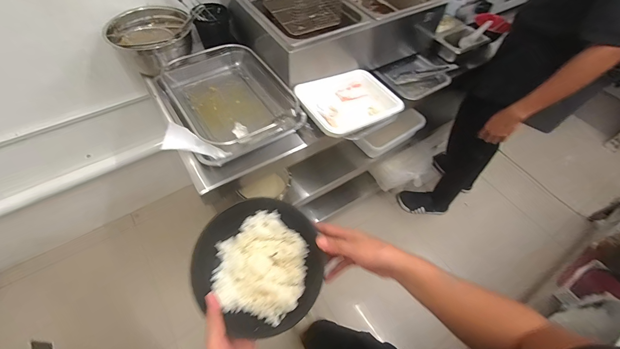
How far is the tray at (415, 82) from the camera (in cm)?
92.7
